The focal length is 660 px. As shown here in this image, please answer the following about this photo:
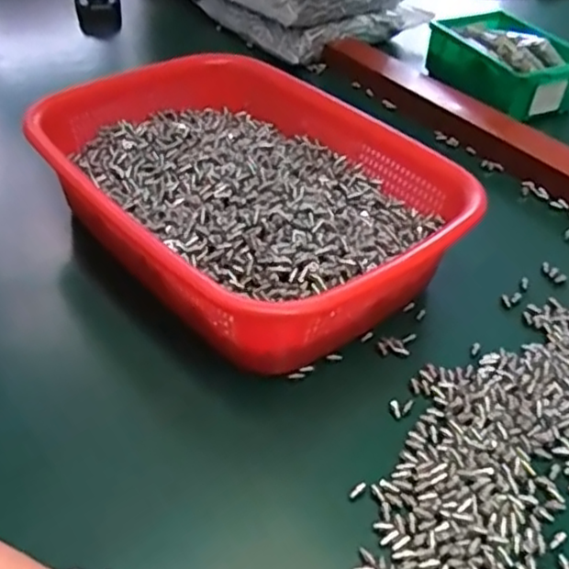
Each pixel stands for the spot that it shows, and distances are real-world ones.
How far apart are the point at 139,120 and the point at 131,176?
8.5 cm

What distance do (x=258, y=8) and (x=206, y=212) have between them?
15.45 inches

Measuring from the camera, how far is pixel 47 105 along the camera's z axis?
1.525 ft

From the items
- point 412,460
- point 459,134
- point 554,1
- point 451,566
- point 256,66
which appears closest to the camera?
point 451,566

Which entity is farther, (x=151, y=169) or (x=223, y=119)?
(x=223, y=119)

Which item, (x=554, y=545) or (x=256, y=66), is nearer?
(x=554, y=545)

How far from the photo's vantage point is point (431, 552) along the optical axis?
0.992 ft

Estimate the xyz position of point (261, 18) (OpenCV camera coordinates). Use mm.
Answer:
(-26, -291, 726)

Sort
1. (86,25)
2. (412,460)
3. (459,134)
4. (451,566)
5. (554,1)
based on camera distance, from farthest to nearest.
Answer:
(554,1) → (86,25) → (459,134) → (412,460) → (451,566)

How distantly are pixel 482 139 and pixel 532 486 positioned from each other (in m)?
0.359

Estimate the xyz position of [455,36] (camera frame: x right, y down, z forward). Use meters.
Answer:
(0.173, -0.251, 0.676)

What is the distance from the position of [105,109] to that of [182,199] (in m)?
0.127

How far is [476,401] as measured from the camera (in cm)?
37.1

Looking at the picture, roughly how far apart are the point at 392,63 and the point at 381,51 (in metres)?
0.019

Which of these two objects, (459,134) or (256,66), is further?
(459,134)

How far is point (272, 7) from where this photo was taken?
69.9 centimetres

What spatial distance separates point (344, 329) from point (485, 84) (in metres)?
0.365

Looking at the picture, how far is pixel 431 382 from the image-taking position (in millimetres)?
383

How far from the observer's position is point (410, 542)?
0.306 metres

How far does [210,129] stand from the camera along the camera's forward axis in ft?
1.640

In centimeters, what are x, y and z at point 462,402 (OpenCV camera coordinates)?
(9.9, 6.6, 37.0)

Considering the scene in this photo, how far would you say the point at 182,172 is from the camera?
0.462 metres

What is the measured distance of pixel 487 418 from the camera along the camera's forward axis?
14.21 inches
